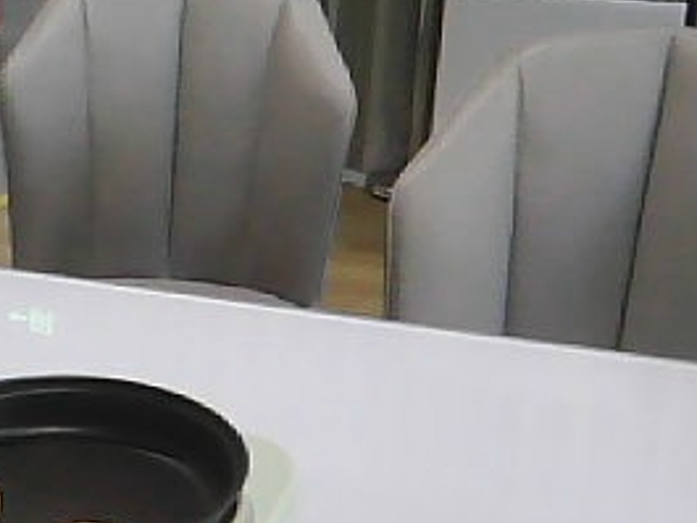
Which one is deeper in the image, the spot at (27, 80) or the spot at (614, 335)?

Looks like the spot at (27, 80).

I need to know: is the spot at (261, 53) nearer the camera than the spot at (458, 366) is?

No

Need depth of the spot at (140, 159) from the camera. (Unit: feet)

Roughly 6.1 feet.

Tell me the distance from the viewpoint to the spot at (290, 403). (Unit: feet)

2.6 feet or so.

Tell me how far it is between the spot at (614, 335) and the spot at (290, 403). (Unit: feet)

I'd say 2.2 feet.

